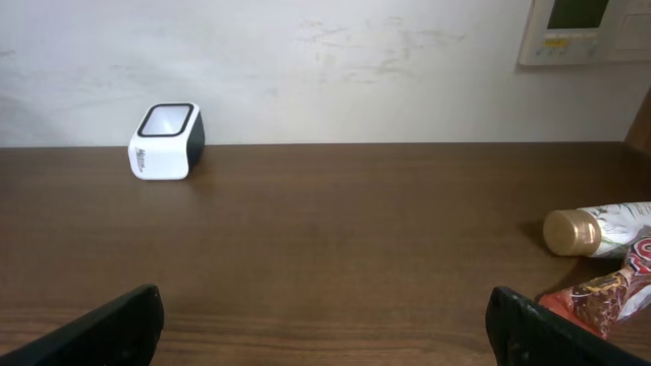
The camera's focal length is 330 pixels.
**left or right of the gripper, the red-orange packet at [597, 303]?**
right

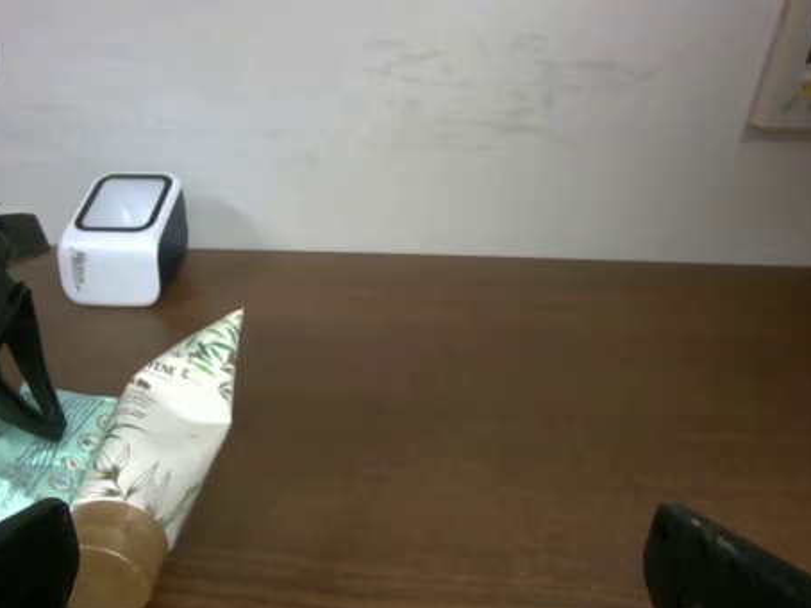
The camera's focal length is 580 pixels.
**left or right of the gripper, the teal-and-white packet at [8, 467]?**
left

